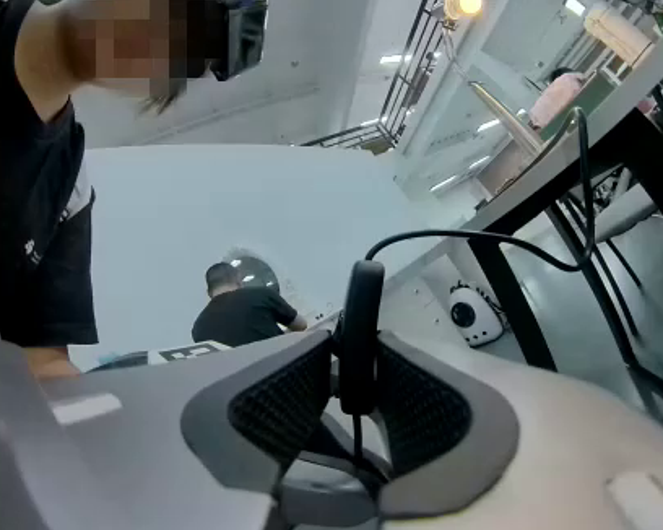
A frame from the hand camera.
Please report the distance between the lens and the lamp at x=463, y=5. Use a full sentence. The camera depth at the lamp at x=463, y=5 is 0.29 metres.
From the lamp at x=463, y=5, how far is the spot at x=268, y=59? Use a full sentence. The actual distance between the lamp at x=463, y=5 and the spot at x=268, y=59 is close to 5.61 metres.
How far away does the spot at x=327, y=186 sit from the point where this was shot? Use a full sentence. Along the camera's viewing axis, the spot at x=327, y=186 is 2.29 metres out.
